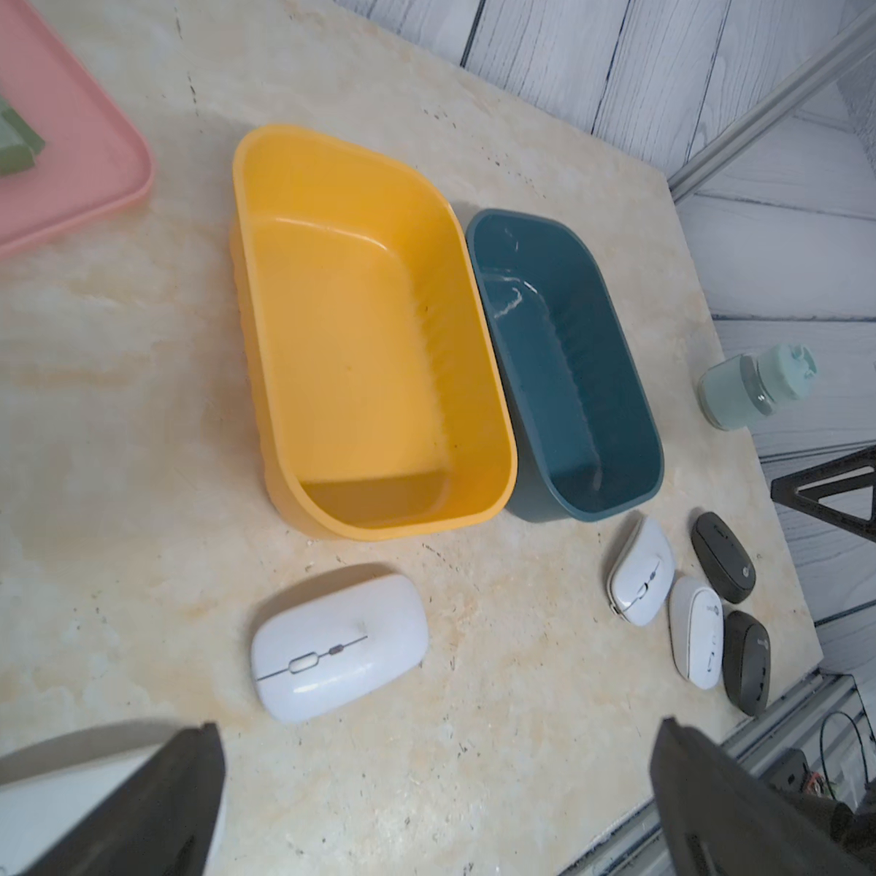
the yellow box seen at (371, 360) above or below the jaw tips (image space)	above
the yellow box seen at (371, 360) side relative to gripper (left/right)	left
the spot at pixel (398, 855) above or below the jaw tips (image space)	below
